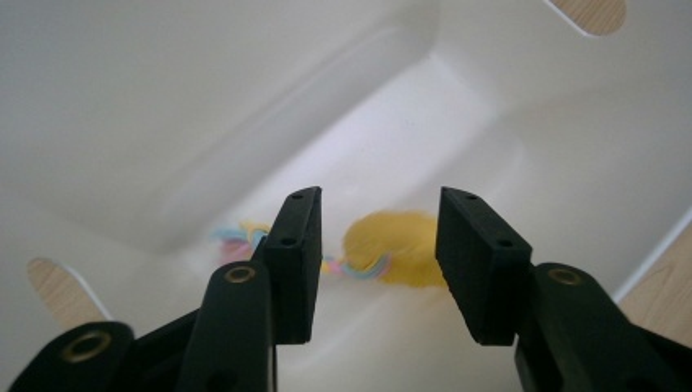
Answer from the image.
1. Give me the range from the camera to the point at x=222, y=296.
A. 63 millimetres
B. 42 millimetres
A
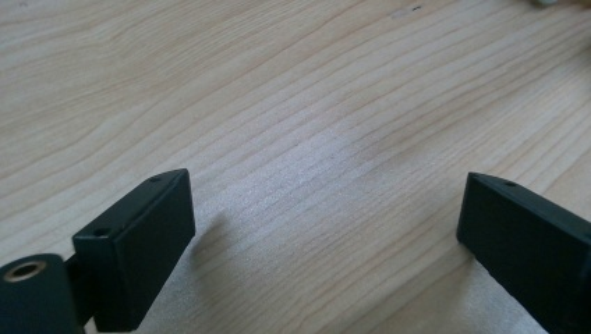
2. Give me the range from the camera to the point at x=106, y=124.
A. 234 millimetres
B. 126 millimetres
B
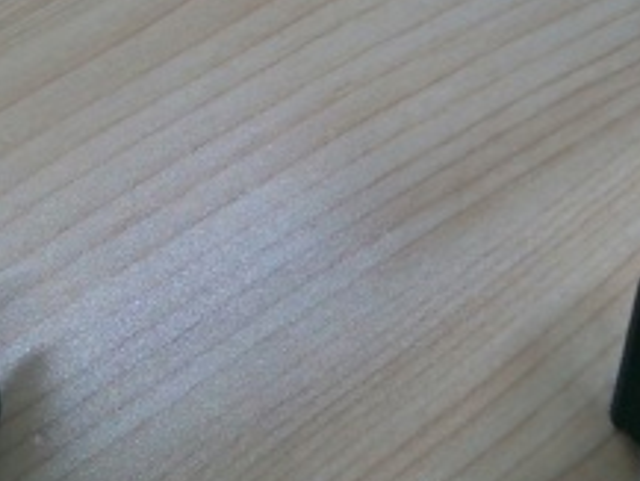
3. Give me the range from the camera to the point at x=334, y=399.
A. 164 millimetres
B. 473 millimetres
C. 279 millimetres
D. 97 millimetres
D
